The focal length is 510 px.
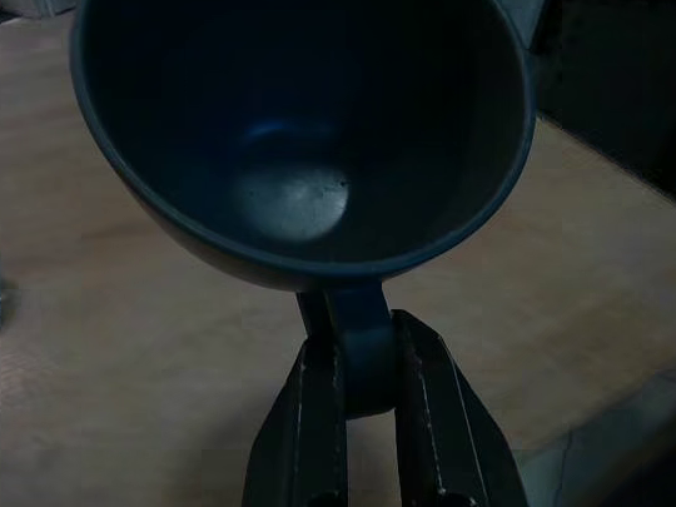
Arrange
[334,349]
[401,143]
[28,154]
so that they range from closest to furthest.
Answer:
[334,349]
[401,143]
[28,154]

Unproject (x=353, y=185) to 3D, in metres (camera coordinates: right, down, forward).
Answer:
(0.004, -0.019, 0.145)

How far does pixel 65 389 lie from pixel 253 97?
0.477 ft

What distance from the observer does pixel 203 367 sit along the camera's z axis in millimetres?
214

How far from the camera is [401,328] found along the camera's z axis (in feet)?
0.314

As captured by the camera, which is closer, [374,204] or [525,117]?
[525,117]

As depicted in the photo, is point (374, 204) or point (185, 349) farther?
point (185, 349)

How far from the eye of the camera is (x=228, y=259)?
0.248 ft

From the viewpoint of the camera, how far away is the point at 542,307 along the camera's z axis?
24.2 cm

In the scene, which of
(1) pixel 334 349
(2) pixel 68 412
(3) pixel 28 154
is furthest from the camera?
(3) pixel 28 154

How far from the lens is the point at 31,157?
0.346 m

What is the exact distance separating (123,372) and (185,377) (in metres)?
0.027

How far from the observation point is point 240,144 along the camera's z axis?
144mm

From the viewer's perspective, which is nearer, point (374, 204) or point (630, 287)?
point (374, 204)

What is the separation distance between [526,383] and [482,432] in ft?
0.504

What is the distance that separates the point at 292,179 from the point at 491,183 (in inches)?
2.55

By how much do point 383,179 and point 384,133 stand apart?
0.012m

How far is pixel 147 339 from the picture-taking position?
0.736 feet

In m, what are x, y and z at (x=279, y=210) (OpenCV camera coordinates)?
(-0.016, -0.012, 0.141)

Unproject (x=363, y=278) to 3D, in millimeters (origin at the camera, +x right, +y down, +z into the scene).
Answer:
(4, 4, 78)

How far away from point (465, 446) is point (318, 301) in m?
0.040

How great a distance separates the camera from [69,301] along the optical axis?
9.48 inches

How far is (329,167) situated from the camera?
14.8 centimetres
